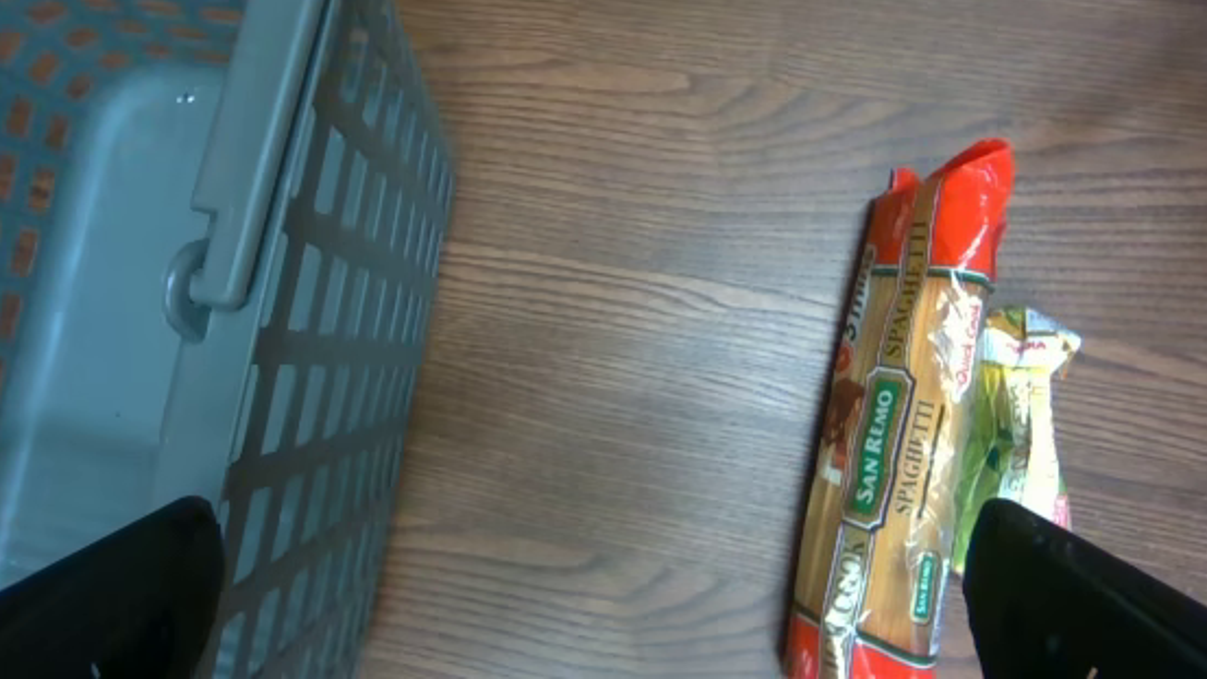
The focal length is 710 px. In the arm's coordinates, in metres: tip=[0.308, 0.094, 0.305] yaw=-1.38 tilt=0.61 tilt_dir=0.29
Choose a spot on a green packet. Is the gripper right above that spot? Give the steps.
Green packet: at (1031, 348)
Going straight down, the gripper lands at: (620, 429)
Gap right in the image ≈ 0.201 m
Gap up in the image ≈ 0.043 m
Image right, in the arm's axes = (cos(yaw), sin(yaw)) = (cos(-1.38), sin(-1.38)) = (0.190, -0.982)
Image up, in the arm's axes = (-sin(yaw), cos(yaw)) = (0.982, 0.190)
Move = gap right × image right + gap up × image up = 0.201 × (0.190, -0.982) + 0.043 × (0.982, 0.190) = (0.080, -0.189) m
New position = tip + move = (0.308, 0.094) + (0.080, -0.189) = (0.388, -0.095) m
Distance to move = √(0.080² + (-0.189)²) = 0.205 m
Lined up (within 0.02 m)? 0.205 ≥ 0.02, so no
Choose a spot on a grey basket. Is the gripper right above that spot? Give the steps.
Grey basket: at (169, 173)
Going straight down, the gripper lands at: (620, 429)
Gap right in the image ≈ -0.284 m
Gap up in the image ≈ 0.155 m
Image right, in the arm's axes = (cos(yaw), sin(yaw)) = (cos(-1.38), sin(-1.38)) = (0.190, -0.982)
Image up, in the arm's axes = (-sin(yaw), cos(yaw)) = (0.982, 0.190)
Move = gap right × image right + gap up × image up = -0.284 × (0.190, -0.982) + 0.155 × (0.982, 0.190) = (0.098, 0.308) m
New position = tip + move = (0.308, 0.094) + (0.098, 0.308) = (0.406, 0.402) m
Distance to move = √(0.098² + 0.308²) = 0.323 m
Lined up (within 0.02 m)? 0.323 ≥ 0.02, so no
